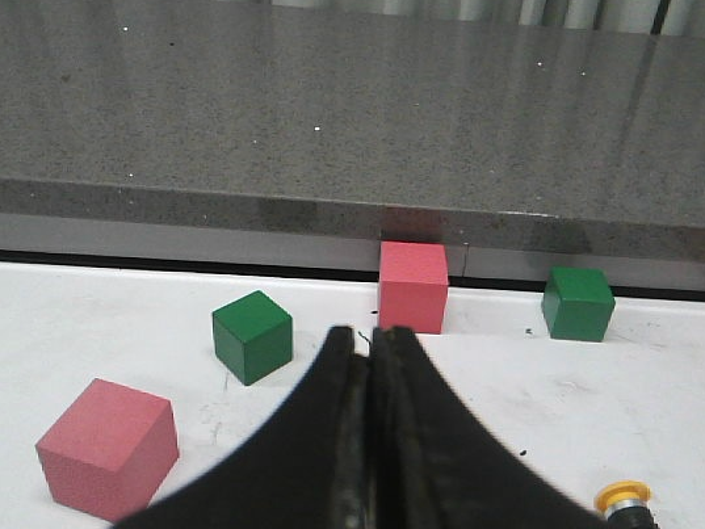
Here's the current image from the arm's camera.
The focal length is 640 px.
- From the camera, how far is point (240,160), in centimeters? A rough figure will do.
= 65
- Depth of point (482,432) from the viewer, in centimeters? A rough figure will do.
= 8
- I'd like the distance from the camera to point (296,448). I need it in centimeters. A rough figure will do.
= 8
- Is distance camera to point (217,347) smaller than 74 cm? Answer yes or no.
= Yes.
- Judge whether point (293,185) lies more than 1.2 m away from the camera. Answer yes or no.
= No.
